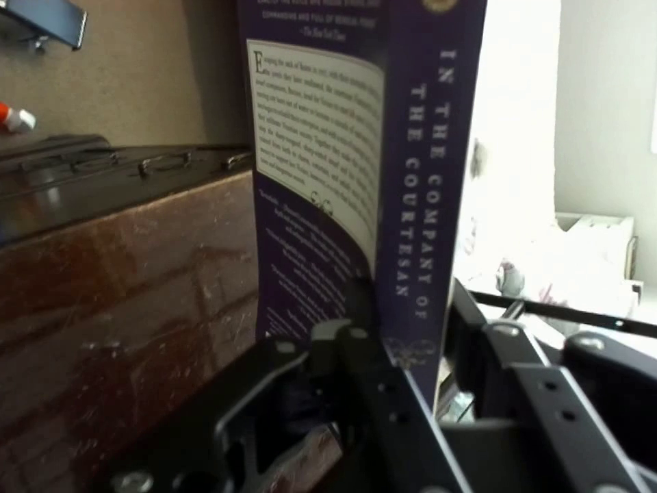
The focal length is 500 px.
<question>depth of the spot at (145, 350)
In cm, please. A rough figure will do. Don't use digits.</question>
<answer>thirty-two centimetres</answer>
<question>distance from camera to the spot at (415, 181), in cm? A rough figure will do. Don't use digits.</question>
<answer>thirteen centimetres</answer>
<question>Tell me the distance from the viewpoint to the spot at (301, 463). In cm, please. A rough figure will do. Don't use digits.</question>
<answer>forty-seven centimetres</answer>
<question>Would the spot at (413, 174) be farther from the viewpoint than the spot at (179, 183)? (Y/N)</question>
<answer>N</answer>
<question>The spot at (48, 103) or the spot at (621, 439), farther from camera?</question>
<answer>the spot at (48, 103)</answer>
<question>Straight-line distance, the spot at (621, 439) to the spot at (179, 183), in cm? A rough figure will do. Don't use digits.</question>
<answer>thirty-two centimetres</answer>
